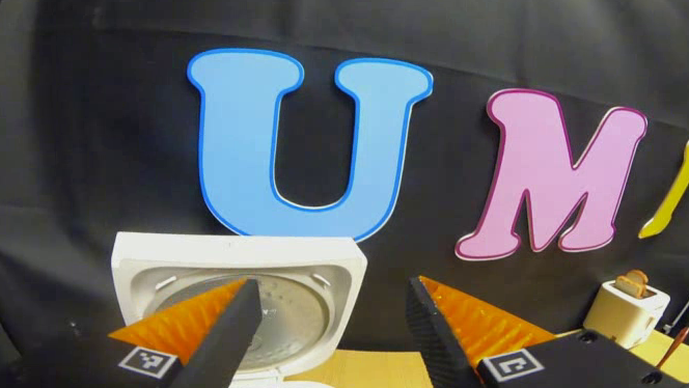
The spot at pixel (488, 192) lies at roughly 472 mm from the camera.
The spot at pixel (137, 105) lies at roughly 423 mm from the camera.
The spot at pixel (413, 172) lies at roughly 461 mm from the camera.
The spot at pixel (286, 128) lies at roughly 439 mm from the camera.
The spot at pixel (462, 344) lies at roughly 96 mm from the camera.
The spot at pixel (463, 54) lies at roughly 407 mm from the camera.
